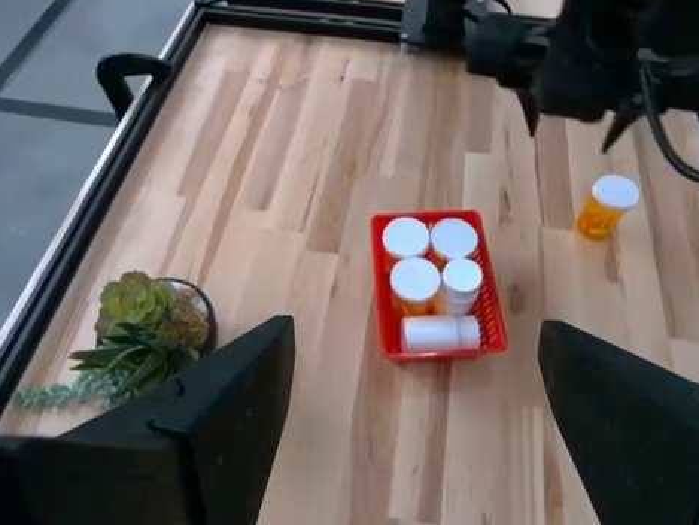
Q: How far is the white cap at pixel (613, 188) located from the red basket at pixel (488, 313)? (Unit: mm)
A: ~200 mm
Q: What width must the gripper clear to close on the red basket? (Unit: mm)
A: ~115 mm
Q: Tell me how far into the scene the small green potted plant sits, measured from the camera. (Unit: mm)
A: ~391 mm
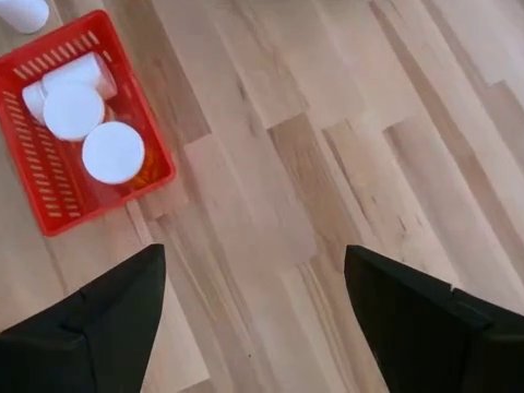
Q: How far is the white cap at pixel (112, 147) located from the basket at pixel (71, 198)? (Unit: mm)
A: ~90 mm
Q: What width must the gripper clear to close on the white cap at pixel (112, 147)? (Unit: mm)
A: ~45 mm
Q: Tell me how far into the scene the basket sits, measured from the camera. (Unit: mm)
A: ~315 mm
